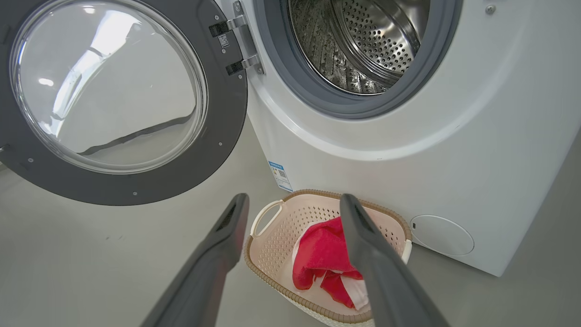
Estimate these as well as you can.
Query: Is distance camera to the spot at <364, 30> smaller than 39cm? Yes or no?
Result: no
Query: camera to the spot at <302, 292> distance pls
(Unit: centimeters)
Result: 45.4
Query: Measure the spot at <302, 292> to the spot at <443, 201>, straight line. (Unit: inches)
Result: 12.0
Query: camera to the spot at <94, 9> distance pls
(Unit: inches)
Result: 12.7
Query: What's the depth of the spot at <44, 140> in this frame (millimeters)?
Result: 361
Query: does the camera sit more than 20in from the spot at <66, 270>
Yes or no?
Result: yes
